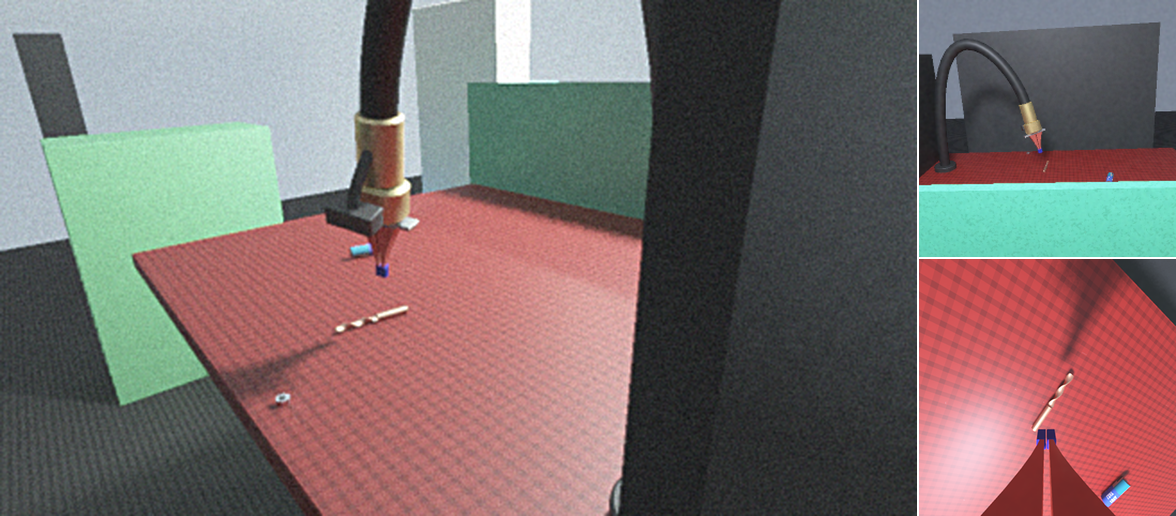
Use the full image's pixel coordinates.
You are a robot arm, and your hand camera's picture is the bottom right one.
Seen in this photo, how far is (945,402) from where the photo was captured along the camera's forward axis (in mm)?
145

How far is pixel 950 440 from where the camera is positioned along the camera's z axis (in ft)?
0.53

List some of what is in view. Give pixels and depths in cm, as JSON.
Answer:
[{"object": "battery", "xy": [1115, 490], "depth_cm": 25.2}]

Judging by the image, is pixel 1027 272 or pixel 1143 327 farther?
pixel 1143 327

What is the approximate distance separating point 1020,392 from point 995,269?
13.7 cm

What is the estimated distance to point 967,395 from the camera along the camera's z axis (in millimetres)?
148

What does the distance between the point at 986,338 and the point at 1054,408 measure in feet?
0.43

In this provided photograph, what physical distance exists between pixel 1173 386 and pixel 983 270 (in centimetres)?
34.5

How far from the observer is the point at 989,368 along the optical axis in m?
0.14

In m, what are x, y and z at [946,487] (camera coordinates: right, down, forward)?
(-0.161, 0.160, 0.181)

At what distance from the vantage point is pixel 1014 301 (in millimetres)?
129

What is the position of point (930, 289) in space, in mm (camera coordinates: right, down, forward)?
(-117, -98, 113)

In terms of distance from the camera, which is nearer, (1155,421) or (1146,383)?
(1146,383)

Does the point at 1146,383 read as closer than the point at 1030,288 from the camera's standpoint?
No

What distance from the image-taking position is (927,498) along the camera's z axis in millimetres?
179

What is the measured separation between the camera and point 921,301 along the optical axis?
11.4 centimetres

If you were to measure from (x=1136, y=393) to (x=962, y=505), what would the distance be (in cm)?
36.5

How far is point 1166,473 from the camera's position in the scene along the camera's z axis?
0.30 m
